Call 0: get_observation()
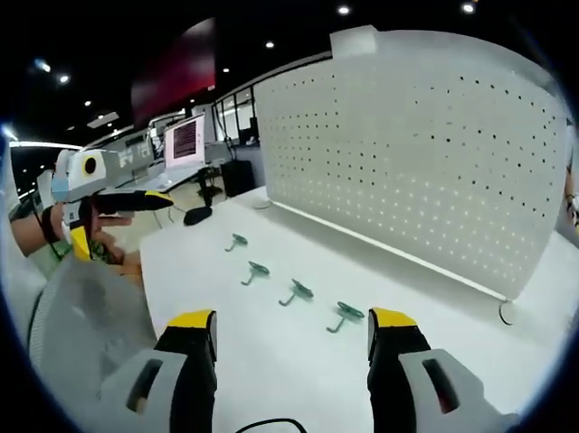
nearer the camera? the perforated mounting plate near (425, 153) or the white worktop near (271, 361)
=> the white worktop
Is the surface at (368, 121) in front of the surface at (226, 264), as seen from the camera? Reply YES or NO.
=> YES
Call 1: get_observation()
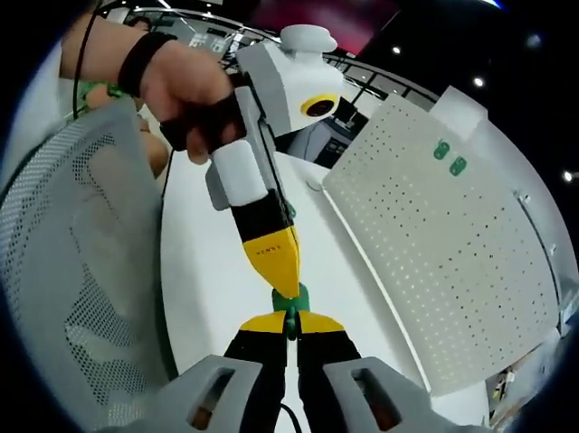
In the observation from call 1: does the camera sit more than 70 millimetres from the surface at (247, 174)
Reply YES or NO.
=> YES
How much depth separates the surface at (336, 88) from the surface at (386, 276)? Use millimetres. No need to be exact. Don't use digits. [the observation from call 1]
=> two hundred ninety millimetres
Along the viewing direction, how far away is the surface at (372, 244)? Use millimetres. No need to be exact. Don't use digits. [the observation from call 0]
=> three hundred seventy-one millimetres
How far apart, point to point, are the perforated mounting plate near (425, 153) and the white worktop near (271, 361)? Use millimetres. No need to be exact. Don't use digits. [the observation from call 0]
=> three hundred sixty millimetres
